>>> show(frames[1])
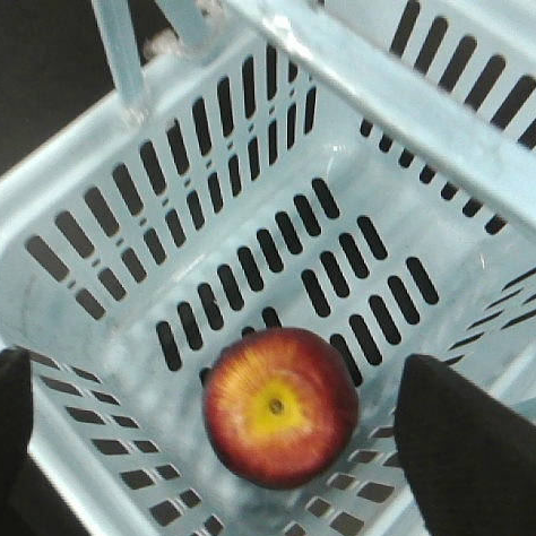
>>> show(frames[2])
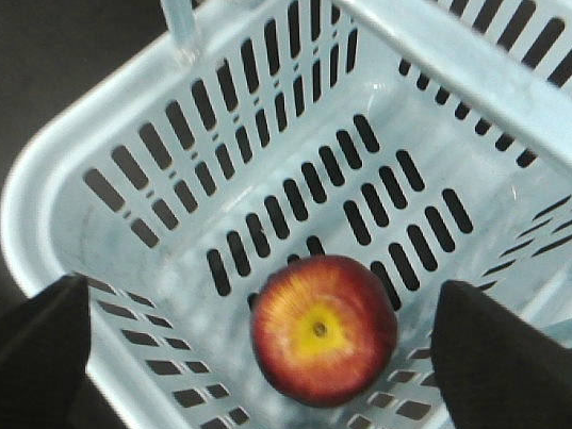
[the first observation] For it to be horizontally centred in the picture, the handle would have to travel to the left.
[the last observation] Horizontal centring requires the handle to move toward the left.
